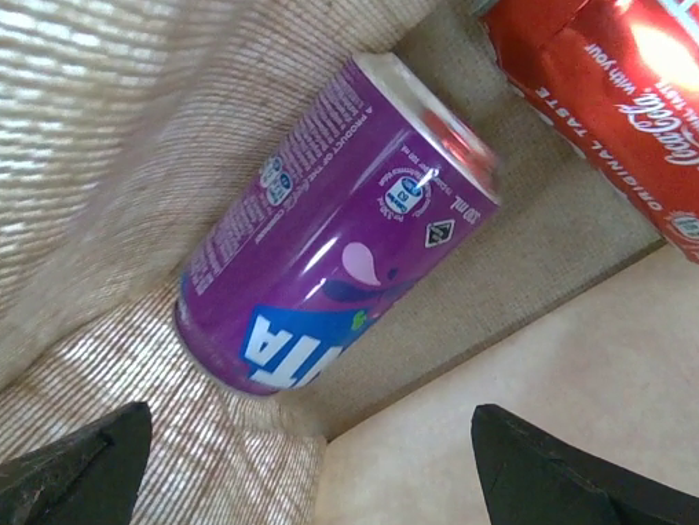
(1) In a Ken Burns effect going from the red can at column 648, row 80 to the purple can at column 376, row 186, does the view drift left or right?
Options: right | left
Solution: left
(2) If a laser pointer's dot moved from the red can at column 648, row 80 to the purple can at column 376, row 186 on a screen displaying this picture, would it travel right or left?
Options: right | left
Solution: left
